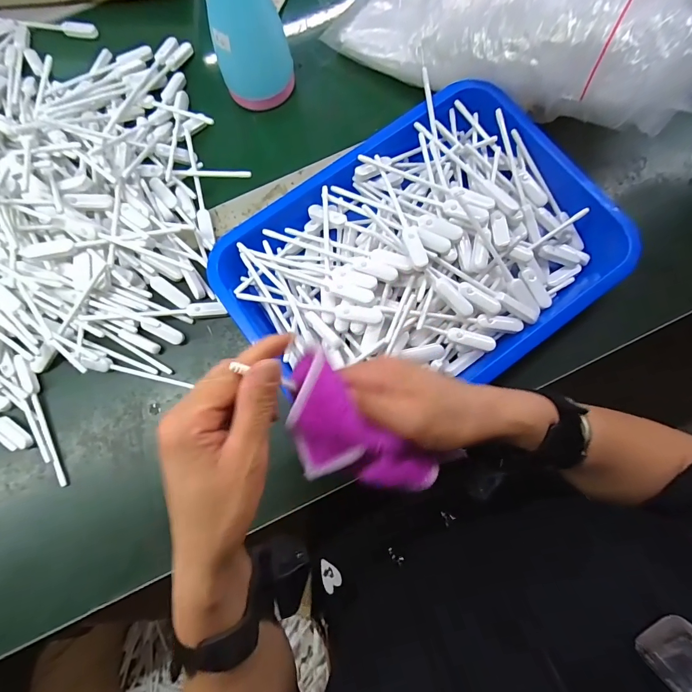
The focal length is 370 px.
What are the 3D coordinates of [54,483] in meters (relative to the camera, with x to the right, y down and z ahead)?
(-0.294, 0.138, 0.375)

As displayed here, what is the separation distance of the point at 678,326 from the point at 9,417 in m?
1.606

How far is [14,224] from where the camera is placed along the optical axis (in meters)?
0.363

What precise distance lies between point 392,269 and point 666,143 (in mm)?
364

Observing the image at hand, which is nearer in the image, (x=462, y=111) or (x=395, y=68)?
(x=462, y=111)

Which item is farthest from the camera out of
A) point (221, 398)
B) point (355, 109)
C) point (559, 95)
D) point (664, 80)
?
point (355, 109)

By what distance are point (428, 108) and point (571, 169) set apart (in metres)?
0.159

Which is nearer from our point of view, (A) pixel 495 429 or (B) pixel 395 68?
(A) pixel 495 429

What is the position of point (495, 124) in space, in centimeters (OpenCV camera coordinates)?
(15.4, -23.0, 38.6)

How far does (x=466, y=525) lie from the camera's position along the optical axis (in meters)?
0.323

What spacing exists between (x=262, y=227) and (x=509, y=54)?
29.7 cm

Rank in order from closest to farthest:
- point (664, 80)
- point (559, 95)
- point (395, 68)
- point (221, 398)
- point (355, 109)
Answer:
point (221, 398) < point (664, 80) < point (559, 95) < point (395, 68) < point (355, 109)

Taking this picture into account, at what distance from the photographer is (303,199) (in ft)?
1.281

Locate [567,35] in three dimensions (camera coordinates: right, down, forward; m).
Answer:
(0.196, -0.274, 0.330)

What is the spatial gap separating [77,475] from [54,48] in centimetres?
53.6

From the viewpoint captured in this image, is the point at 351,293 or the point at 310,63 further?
the point at 310,63

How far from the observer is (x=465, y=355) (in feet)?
1.205

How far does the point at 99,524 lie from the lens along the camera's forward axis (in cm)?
37.2

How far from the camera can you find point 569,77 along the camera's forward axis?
34.8 cm

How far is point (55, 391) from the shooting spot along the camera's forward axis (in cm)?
39.2

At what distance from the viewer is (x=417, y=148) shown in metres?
0.395

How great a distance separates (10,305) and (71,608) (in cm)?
30.6

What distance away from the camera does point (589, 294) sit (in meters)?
0.351
